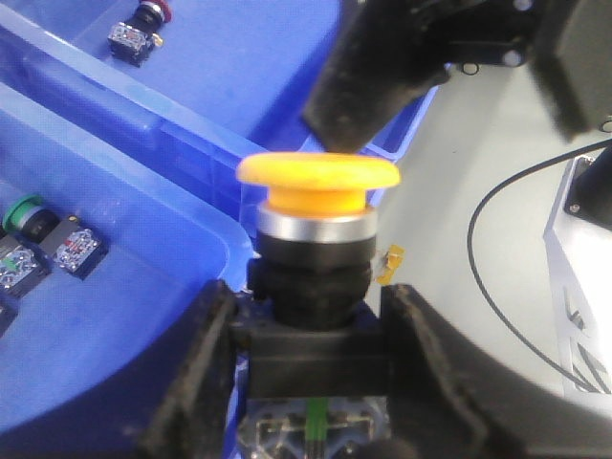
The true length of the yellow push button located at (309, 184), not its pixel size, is 3.3 cm.
